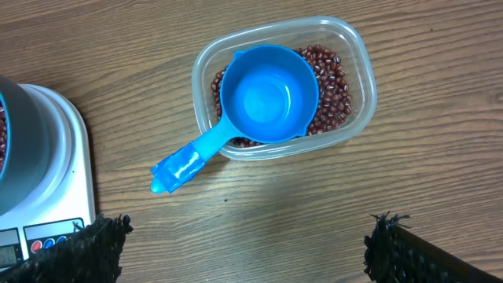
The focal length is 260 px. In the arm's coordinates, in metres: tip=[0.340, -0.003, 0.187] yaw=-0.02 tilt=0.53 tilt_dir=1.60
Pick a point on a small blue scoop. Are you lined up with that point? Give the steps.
Small blue scoop: pixel (269, 95)
Spot straight below the gripper: (254, 188)
Error right in the image: about 0.016 m
Error up in the image: about 0.098 m
Image right, in the arm's axes = (cos(yaw), sin(yaw)) = (cos(-0.02), sin(-0.02)) = (1.000, -0.020)
Image up, in the arm's axes = (-sin(yaw), cos(yaw)) = (0.020, 1.000)
Move = error right * image right + error up * image up = 0.016 * (1.000, -0.020) + 0.098 * (0.020, 1.000) = (0.018, 0.098) m
New position = tip + move = (0.340, -0.003) + (0.018, 0.098) = (0.358, 0.095) m
Length of the move = sqrt(0.018^2 + 0.098^2) = 0.100 m
Lined up (within 0.02 m)? 0.100 >= 0.02, so no
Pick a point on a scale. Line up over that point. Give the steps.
Scale: pixel (56, 211)
Spot straight below the gripper: (254, 188)
Error right in the image: about -0.217 m
Error up in the image: about -0.024 m
Image right, in the arm's axes = (cos(yaw), sin(yaw)) = (cos(-0.02), sin(-0.02)) = (1.000, -0.020)
Image up, in the arm's axes = (-sin(yaw), cos(yaw)) = (0.020, 1.000)
Move = error right * image right + error up * image up = -0.217 * (1.000, -0.020) + (-0.024) * (0.020, 1.000) = (-0.217, -0.020) m
New position = tip + move = (0.340, -0.003) + (-0.217, -0.020) = (0.123, -0.023) m
Length of the move = sqrt((-0.217)^2 + (-0.020)^2) = 0.218 m
Already lined up (within 0.02 m)? 0.218 >= 0.02, so no
